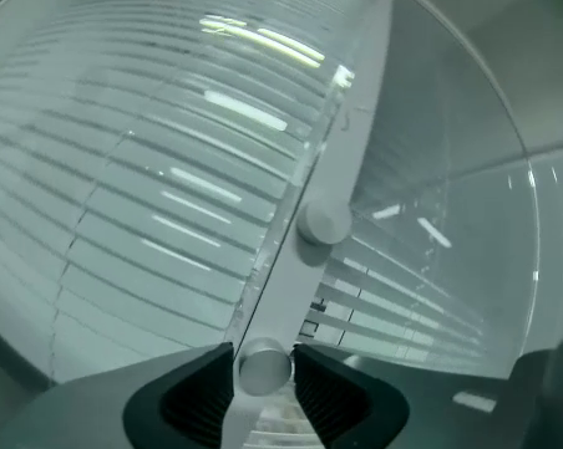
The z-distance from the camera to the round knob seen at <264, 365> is 3 inches.
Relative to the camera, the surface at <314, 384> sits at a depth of 3 inches.
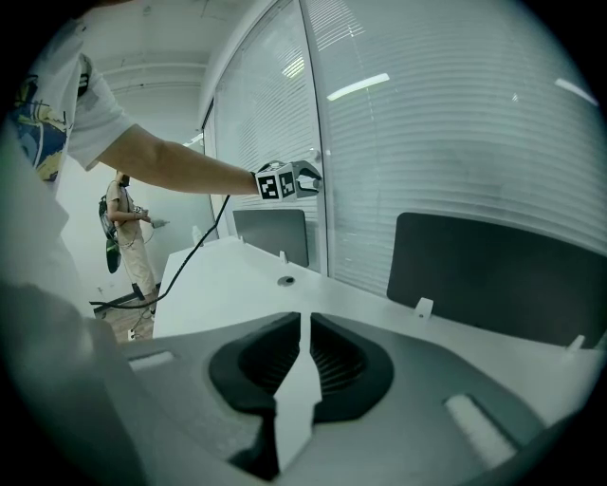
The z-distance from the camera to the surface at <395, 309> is 12 inches.
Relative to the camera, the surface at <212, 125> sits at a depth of 40 inches.
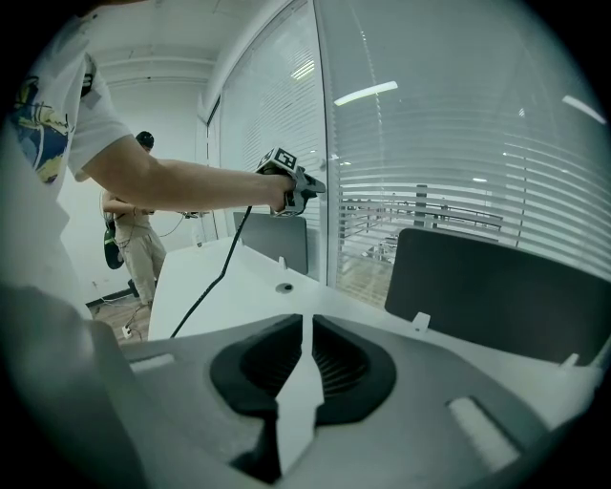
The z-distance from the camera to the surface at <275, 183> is 11 inches.
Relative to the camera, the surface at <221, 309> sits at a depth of 15 inches.
